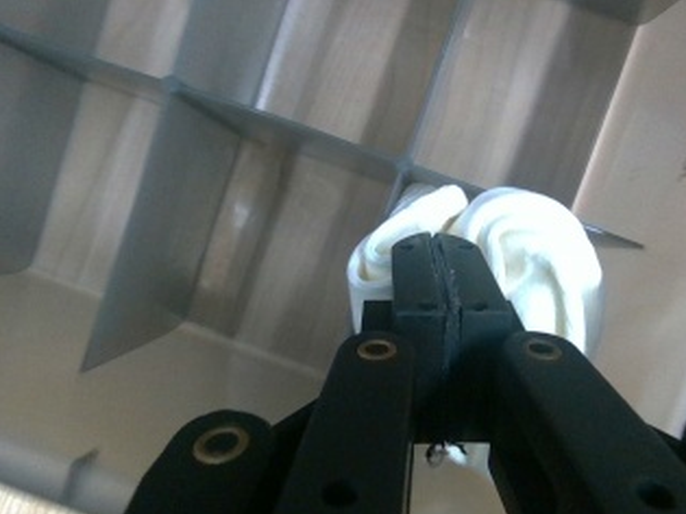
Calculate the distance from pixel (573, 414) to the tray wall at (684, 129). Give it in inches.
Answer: 3.2
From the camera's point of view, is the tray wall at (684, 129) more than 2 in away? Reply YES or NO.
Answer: YES
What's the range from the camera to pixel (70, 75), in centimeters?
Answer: 16.5
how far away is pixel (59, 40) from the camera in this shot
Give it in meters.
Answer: 0.165
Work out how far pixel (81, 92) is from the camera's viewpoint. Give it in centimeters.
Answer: 17.0
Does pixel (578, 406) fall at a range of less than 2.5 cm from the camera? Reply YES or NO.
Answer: NO
